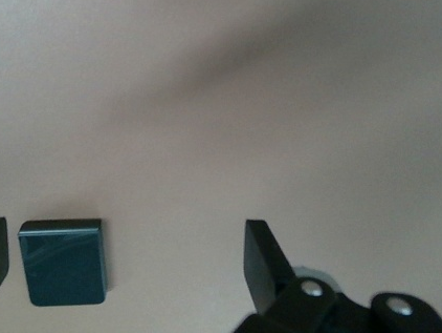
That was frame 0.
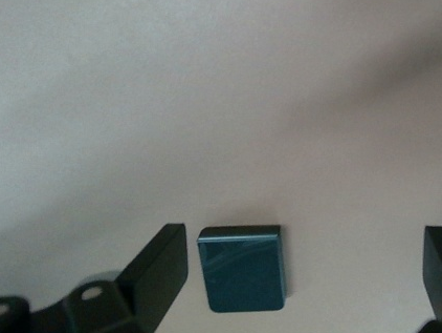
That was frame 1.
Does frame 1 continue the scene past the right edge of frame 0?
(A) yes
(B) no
(B) no
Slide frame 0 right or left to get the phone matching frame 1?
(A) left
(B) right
(B) right
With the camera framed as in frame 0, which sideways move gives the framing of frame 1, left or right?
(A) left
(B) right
(A) left
